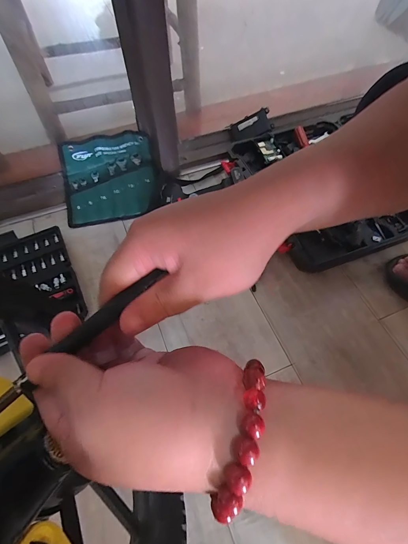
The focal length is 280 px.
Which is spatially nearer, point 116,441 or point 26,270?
point 116,441

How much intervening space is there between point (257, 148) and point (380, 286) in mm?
453

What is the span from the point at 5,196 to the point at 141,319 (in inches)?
26.83

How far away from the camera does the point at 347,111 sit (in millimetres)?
854

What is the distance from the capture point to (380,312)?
55.3 centimetres

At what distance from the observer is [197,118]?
3.112 feet

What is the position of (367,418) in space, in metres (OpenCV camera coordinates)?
(0.076, 0.068, 0.132)

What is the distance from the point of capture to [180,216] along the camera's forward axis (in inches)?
6.11

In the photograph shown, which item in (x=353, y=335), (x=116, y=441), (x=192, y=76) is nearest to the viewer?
(x=116, y=441)

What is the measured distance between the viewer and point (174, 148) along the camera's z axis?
77.9 centimetres

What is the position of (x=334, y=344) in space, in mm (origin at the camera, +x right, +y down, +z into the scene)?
(243, 135, 525)

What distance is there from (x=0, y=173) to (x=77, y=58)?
0.466 m

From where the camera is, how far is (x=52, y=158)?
0.832 m

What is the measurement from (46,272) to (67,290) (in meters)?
0.070

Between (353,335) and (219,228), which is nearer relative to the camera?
(219,228)

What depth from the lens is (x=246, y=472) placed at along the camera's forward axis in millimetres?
109

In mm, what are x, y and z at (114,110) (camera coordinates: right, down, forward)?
(-261, -471, 825)

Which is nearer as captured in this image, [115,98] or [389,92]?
[389,92]

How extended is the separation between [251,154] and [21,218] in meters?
0.589

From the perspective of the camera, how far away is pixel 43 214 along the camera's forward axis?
0.661 metres

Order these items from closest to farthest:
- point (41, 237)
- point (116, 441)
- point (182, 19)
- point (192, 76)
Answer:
point (116, 441) < point (41, 237) < point (182, 19) < point (192, 76)

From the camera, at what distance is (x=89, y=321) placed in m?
0.165

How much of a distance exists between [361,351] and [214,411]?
49.4 centimetres
